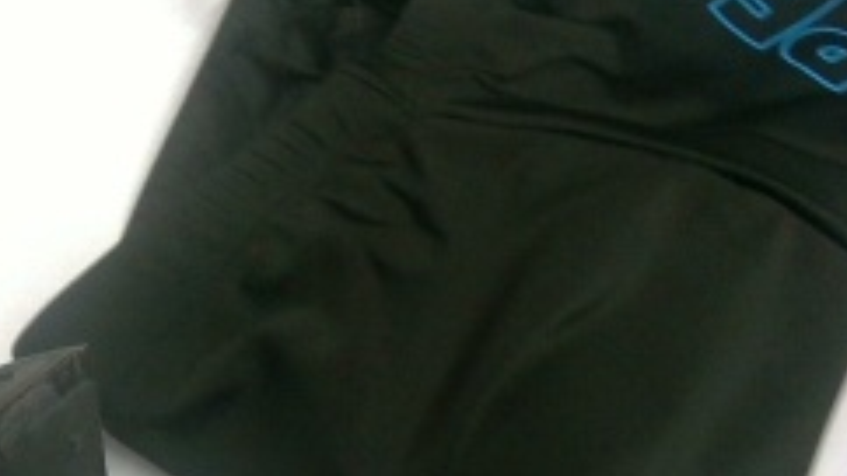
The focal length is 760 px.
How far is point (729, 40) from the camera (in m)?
0.266
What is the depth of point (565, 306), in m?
0.212
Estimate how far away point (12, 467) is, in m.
0.070
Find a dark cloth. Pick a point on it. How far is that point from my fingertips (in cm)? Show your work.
Where the fingertips would meet: at (471, 401), depth ≈ 11.4 cm
Dark cloth: at (540, 225), depth ≈ 22.8 cm
Forward = object depth - fingertip depth = 22.8 - 11.4 = 11.4 cm
Right of the fingertips ≈ 3.1 cm
Down from the fingertips ≈ -4.5 cm
Straight-line distance = √(forward² + right² + down²) = √(11.4² + 3.1² + (-4.5)²) = 12.6 cm
